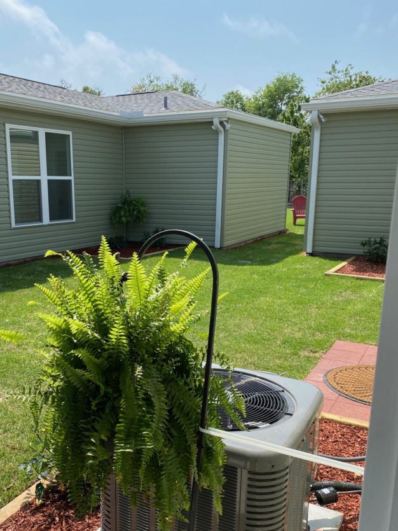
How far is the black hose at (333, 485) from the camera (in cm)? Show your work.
Opposite edges: (310, 486), (362, 487)
Actual size ~ 25.5 cm
Size in the image = sqrt((362 - 310)**2 + (487 - 486)**2) = 52 px
Focal length ~ 520 px
Depth = focal length * actual size / size in the image = 520 * 25.5 / 52 = 255.0 cm
